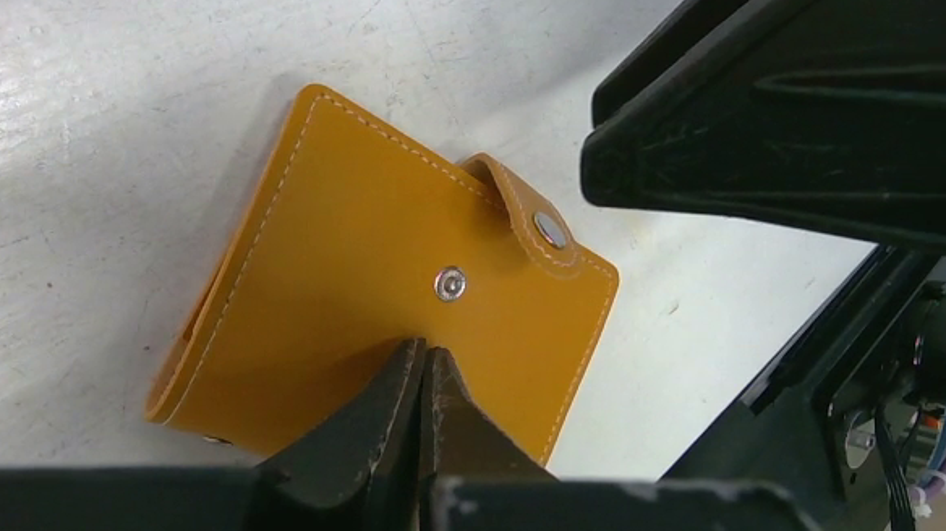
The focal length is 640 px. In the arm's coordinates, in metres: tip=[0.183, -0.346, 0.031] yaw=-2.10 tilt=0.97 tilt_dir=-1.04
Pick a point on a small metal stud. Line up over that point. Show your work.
Small metal stud: pixel (451, 284)
Spot straight below the gripper: (387, 349)
Offset right in the image ~ 0.008 m
Offset up in the image ~ 0.018 m
Image right, in the arm's axes = (cos(yaw), sin(yaw)) = (cos(-2.10), sin(-2.10)) = (-0.505, -0.863)
Image up, in the arm's axes = (-sin(yaw), cos(yaw)) = (0.863, -0.505)
Move = offset right * image right + offset up * image up = 0.008 * (-0.505, -0.863) + 0.018 * (0.863, -0.505) = (0.011, -0.016) m
New position = tip + move = (0.183, -0.346) + (0.011, -0.016) = (0.194, -0.362) m
Length of the move = sqrt(0.011**2 + (-0.016)**2) = 0.019 m
Lined up to begin with (within 0.02 m)? 0.019 < 0.02, so yes
